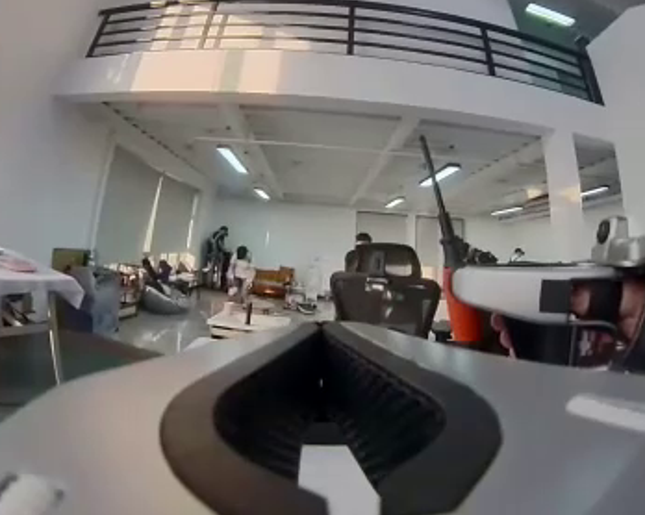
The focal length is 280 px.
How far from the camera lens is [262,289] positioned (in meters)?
6.001

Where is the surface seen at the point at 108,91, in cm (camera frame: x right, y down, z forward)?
(-218.8, -153.9, 204.5)

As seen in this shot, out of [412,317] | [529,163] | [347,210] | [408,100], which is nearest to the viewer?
[412,317]

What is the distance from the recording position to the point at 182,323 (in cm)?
445.9

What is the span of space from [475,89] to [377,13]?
1.384 m

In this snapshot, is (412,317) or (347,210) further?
(347,210)

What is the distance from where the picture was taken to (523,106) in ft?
6.990

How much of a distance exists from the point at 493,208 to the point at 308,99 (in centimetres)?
471.1

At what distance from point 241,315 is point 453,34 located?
3.645m

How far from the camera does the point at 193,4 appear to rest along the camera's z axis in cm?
217.2

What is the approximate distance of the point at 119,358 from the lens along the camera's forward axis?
257.0 cm

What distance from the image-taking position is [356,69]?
206.9 cm

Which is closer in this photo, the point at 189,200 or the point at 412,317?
the point at 412,317

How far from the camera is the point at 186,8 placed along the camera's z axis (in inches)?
86.24

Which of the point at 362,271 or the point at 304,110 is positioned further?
the point at 304,110

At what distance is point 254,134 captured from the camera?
359.9 cm

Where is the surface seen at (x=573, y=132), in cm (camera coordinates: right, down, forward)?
(270.6, -116.4, 216.8)

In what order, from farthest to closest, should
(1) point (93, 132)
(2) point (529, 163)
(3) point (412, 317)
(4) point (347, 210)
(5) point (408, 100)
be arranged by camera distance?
1. (4) point (347, 210)
2. (2) point (529, 163)
3. (1) point (93, 132)
4. (5) point (408, 100)
5. (3) point (412, 317)

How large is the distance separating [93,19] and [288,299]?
590.7 centimetres

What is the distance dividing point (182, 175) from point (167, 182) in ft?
1.168

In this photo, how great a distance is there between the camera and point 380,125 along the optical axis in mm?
3055

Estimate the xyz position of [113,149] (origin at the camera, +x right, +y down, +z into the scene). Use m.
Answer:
(-3.098, -1.439, 3.316)

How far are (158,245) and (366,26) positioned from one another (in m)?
5.560
